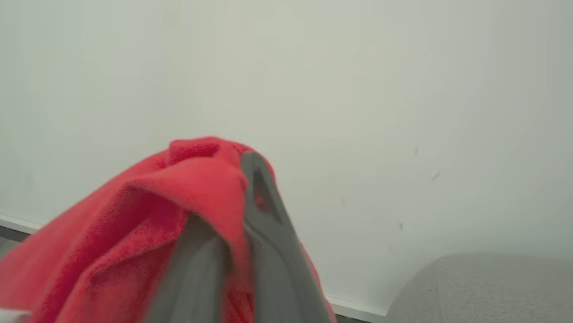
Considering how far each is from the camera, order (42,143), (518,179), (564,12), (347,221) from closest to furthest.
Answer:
(564,12) → (518,179) → (347,221) → (42,143)

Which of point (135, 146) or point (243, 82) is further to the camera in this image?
point (135, 146)

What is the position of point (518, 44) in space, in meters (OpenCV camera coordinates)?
(0.271, -0.138, 0.461)

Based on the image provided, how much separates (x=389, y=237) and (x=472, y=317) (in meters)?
0.255

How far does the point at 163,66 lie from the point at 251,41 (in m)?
0.156

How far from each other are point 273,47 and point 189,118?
0.619 ft

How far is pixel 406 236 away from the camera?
606mm

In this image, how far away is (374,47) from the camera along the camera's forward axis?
503 millimetres

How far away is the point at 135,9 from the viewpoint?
563 mm

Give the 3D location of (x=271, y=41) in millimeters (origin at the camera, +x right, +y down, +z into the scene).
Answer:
(-22, -169, 533)

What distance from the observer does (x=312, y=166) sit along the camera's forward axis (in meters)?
0.598

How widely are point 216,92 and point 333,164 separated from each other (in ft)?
0.696

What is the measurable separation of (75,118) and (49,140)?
0.318ft

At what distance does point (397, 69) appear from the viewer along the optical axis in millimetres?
508

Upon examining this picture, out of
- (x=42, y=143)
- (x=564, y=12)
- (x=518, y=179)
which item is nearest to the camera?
(x=564, y=12)

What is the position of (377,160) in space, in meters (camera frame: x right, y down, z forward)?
(0.132, -0.002, 0.567)

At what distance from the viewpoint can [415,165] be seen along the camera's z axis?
0.557m

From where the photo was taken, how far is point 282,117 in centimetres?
57.7

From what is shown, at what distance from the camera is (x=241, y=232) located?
0.255 ft

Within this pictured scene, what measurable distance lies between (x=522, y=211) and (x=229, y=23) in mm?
482

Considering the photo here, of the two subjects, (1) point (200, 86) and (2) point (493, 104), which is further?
(1) point (200, 86)

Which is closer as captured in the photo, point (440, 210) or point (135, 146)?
point (440, 210)

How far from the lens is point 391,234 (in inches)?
24.08
